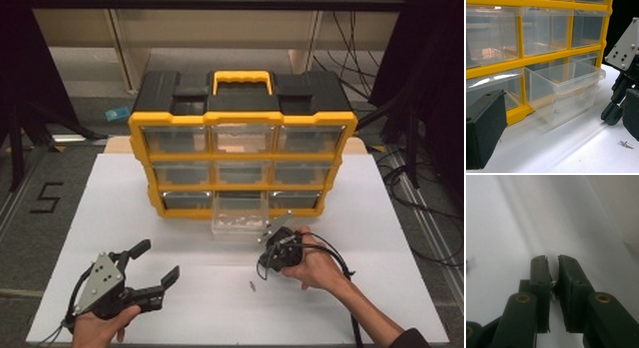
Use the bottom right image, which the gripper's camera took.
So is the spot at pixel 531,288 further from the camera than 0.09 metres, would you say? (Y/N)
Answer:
N.
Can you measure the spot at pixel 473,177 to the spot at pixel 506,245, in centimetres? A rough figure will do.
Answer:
Looks like 6 centimetres.
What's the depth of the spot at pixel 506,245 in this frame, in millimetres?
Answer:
Roughly 115 millimetres from the viewpoint.
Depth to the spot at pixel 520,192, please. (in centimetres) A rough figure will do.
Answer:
About 12 centimetres.
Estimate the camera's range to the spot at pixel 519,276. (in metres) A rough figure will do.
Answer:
Its depth is about 0.11 metres.
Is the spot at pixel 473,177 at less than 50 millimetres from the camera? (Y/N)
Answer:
N.
